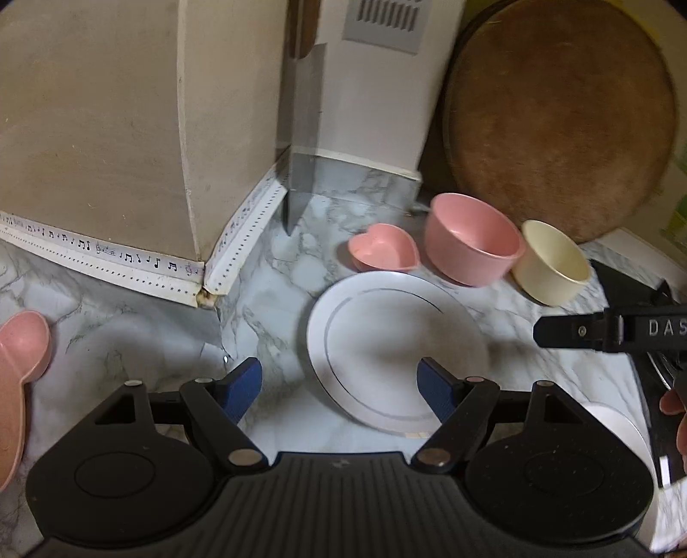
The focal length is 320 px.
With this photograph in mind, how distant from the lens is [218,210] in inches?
7.96

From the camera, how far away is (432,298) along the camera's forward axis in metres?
0.296

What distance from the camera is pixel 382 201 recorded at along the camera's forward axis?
39.8cm

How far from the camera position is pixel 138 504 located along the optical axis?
0.039 metres

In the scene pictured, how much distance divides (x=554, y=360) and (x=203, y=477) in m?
0.349

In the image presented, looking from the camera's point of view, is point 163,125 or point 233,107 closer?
point 163,125

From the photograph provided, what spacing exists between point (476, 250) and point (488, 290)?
2.96 inches

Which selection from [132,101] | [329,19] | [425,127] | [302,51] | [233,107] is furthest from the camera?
[425,127]

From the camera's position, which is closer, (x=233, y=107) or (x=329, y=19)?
(x=233, y=107)

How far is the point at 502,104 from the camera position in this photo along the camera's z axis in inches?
10.79

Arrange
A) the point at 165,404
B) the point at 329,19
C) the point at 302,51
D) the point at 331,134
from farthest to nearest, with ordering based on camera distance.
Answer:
the point at 331,134 > the point at 329,19 > the point at 302,51 > the point at 165,404

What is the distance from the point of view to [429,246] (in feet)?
1.084

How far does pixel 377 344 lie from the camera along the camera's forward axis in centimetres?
26.5

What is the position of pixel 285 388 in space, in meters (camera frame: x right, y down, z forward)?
(-0.039, 0.075, 0.225)

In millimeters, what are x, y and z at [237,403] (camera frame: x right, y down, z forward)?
(-38, 44, 110)

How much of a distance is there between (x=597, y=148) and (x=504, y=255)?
204 millimetres

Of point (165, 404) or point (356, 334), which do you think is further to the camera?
point (356, 334)

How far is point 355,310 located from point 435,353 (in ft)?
0.262

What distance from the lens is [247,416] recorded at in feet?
0.671

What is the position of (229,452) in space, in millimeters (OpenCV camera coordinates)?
(-24, 37, 61)

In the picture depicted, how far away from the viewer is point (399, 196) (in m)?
0.389

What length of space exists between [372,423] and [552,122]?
36.7cm

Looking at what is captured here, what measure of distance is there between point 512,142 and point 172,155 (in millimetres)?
346
